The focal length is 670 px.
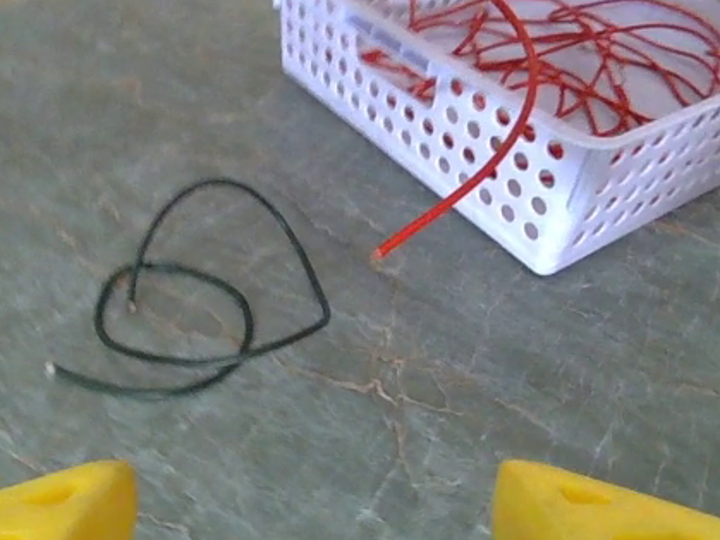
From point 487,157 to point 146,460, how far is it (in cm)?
19.5

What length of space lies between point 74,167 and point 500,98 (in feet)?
0.742

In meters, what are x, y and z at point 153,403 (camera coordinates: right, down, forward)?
(-0.079, 0.051, 0.253)

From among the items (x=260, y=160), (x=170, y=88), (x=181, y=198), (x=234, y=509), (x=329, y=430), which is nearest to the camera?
(x=234, y=509)

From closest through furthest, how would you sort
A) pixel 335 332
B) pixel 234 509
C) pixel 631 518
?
pixel 631 518 < pixel 234 509 < pixel 335 332

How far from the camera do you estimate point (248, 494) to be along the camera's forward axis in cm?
23.2

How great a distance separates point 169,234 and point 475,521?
188 mm

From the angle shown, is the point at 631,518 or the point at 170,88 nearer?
the point at 631,518

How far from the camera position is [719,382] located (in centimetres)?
28.9

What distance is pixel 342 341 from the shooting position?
28.5 centimetres

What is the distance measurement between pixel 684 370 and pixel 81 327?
0.254 m

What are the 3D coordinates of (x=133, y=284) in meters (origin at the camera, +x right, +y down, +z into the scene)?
(-0.099, 0.006, 0.287)

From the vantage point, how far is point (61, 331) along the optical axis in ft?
0.896

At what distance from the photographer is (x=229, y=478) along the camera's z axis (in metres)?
0.235

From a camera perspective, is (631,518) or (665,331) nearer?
(631,518)

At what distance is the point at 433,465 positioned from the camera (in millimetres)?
248

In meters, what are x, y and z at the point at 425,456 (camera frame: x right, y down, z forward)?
(0.023, 0.068, 0.250)

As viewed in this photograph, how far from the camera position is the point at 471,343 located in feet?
0.955

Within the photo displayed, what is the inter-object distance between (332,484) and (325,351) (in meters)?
0.059

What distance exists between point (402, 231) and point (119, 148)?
170 millimetres

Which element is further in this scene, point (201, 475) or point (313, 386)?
point (313, 386)

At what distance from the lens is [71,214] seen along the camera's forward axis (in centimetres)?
32.6

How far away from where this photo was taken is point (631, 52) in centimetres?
49.2
